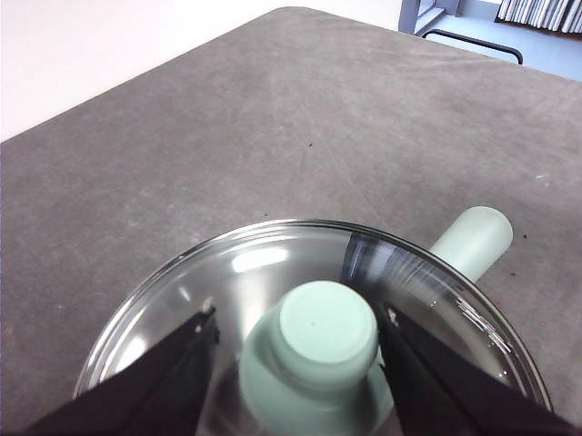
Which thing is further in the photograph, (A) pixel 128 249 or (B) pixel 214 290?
(A) pixel 128 249

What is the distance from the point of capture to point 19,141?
18.73 inches

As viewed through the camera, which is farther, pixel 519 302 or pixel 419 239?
pixel 419 239

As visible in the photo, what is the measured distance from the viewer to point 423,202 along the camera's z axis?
423mm

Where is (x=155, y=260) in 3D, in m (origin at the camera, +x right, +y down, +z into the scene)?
(-0.124, 0.037, 0.361)

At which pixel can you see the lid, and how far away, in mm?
(274,272), 189 mm

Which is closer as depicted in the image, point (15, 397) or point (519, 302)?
point (15, 397)

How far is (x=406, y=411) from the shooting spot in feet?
0.324

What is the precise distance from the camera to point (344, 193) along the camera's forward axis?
1.408 ft

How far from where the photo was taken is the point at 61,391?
0.922 feet

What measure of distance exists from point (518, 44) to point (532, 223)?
106.73 inches

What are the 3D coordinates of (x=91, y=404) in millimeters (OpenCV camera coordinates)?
(-37, 34, 75)

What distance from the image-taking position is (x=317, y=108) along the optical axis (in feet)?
1.784

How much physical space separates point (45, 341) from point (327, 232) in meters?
0.243

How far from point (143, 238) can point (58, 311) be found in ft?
0.293

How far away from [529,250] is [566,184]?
4.72 inches

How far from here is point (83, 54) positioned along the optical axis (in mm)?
513

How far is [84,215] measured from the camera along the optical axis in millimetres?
396
